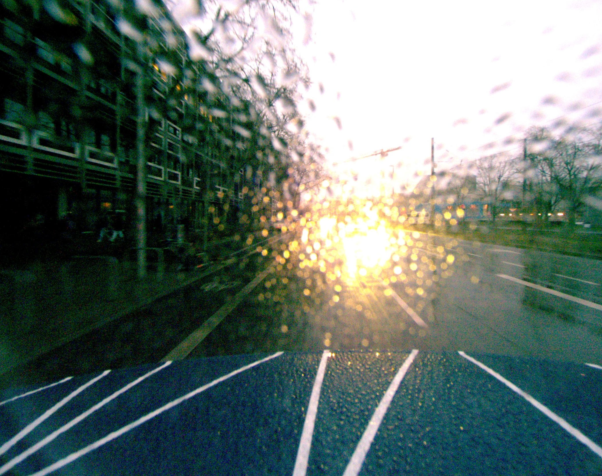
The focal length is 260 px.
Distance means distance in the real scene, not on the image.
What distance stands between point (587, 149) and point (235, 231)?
6032 cm

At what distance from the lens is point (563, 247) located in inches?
436

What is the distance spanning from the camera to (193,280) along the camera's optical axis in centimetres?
783

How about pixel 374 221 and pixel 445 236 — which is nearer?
pixel 445 236

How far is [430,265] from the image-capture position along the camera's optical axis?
338 inches

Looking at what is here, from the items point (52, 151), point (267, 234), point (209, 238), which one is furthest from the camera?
point (267, 234)

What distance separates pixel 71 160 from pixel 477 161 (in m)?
68.0

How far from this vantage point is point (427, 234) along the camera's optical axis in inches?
867

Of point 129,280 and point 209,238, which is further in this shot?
point 209,238

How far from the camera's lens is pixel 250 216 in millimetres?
44760

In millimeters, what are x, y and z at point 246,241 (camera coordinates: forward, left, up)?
(20070, 3934, -187)

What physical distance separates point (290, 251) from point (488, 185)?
194 feet

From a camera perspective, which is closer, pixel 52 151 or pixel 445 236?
pixel 52 151

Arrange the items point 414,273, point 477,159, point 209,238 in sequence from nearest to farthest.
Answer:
point 414,273 < point 209,238 < point 477,159

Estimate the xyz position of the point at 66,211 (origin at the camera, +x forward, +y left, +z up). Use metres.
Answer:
(15.65, 12.64, 1.53)

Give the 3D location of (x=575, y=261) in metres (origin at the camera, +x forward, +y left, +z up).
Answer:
(8.23, -9.49, -0.83)

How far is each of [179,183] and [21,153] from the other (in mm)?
12438

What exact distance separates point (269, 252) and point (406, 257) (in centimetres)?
695

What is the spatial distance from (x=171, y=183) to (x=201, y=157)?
4798mm

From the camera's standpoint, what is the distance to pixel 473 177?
54.9 meters

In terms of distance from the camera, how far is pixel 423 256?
10412 millimetres

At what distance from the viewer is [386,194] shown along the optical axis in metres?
42.7

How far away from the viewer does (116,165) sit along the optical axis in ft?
57.1
